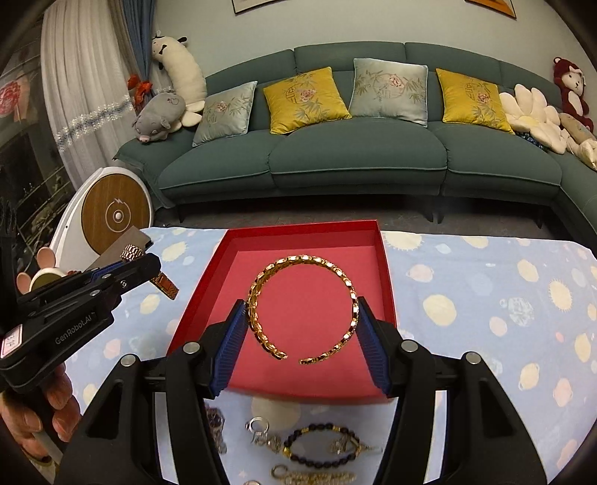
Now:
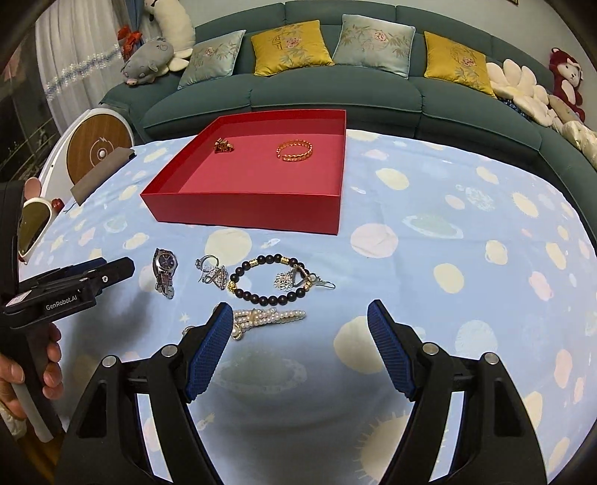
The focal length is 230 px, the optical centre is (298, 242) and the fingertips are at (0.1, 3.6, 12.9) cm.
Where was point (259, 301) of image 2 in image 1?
[314, 465]
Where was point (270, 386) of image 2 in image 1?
out of view
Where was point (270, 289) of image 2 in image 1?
[323, 455]
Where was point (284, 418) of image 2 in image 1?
out of view
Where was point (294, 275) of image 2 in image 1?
[345, 443]
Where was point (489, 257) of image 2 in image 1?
[522, 385]
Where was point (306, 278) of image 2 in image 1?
[356, 445]
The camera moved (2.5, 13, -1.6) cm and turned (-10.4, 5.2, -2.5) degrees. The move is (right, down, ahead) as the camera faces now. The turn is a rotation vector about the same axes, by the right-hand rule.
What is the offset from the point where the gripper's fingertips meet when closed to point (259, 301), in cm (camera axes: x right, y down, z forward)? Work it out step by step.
Match in image 1: (314, 465)
Lens distortion: too large to triangulate
Depth ~ 18.6 cm
Right of the camera ~ -3.3 cm
Down from the camera ~ 5.0 cm
Offset = (right, down, depth) - fingertips = (-3.3, 5.0, 18.6) - (0.1, 3.6, 12.9) = (-3.4, 1.4, 5.7) cm
Would the fingertips close on that exact spot? no
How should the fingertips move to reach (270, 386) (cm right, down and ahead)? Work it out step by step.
Match in image 1: out of view, so can't triangulate
Depth ~ 14.3 cm
Right of the camera ~ -2.0 cm
Down from the camera ~ 10.6 cm
Offset = (right, down, depth) - fingertips = (-2.0, 10.6, 14.3) - (0.1, 3.6, 12.9) = (-2.1, 7.0, 1.4) cm
Would the fingertips close on that exact spot? no
